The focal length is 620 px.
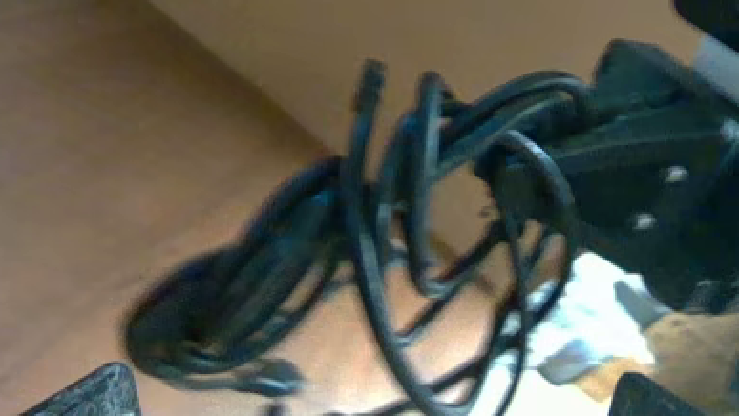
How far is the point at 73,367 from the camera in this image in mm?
491

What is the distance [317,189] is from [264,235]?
0.019m

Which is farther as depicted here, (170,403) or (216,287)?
(170,403)

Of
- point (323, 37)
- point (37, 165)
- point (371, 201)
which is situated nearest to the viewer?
point (371, 201)

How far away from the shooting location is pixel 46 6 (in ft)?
2.525

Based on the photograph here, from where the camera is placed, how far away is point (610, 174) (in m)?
0.218

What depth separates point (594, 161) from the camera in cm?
20.0

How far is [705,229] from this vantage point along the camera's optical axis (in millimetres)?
218

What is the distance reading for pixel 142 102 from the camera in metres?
0.761

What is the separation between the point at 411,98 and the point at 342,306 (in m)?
0.335

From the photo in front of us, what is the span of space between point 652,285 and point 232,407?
421 mm

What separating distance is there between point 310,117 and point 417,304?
0.334 m

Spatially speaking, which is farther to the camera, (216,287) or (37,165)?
(37,165)

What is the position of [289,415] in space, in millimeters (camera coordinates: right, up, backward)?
(-74, -192, -583)

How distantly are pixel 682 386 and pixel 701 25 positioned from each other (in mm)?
2919

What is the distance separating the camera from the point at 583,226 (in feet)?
0.738

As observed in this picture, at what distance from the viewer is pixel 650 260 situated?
22.6cm

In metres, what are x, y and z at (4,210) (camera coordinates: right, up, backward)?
(-0.318, -0.002, -0.545)

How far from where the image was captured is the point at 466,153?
176 mm

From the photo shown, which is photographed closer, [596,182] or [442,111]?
[442,111]

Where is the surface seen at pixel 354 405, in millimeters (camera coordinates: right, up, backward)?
(-15, -201, -640)

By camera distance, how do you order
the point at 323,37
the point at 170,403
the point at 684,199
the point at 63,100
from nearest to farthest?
1. the point at 684,199
2. the point at 170,403
3. the point at 63,100
4. the point at 323,37

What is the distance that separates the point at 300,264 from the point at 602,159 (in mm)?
105
